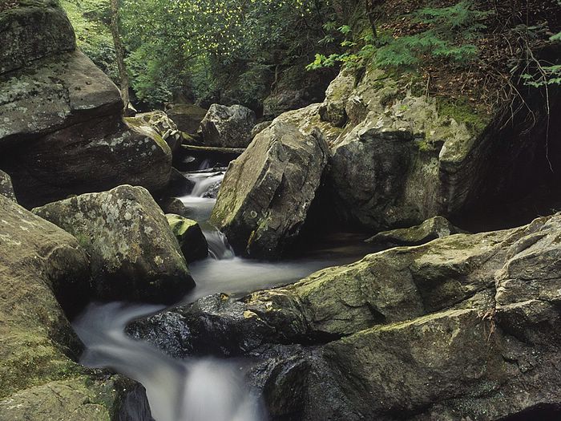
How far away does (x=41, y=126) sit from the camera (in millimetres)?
7227

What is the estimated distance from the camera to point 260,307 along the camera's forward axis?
4.21 metres

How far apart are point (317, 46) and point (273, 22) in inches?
84.2

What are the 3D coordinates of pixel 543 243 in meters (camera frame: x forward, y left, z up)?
(3.27, -2.17, -0.27)

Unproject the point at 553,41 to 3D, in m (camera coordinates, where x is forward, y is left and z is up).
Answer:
(6.26, -4.31, 2.67)

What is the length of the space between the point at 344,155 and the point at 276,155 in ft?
4.64

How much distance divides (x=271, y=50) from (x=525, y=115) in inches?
479

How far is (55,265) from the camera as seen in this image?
427cm

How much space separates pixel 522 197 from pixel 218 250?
6.07 meters

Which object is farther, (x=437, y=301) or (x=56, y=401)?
(x=437, y=301)

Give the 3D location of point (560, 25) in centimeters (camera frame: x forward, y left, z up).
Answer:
(680, -480, 317)

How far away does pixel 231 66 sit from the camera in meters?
19.2

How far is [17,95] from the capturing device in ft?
23.5

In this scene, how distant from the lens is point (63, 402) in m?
2.58

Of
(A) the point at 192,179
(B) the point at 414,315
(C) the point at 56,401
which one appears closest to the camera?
(C) the point at 56,401

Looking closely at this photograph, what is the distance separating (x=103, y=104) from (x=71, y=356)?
18.2ft

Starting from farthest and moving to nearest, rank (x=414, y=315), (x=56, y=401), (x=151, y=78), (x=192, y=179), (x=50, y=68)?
(x=151, y=78), (x=192, y=179), (x=50, y=68), (x=414, y=315), (x=56, y=401)

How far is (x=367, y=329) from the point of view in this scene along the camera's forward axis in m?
3.88

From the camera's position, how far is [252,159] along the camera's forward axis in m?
7.78

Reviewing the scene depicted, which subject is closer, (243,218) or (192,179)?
(243,218)

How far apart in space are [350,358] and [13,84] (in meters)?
7.50

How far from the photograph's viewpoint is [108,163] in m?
8.34

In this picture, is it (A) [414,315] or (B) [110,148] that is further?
(B) [110,148]
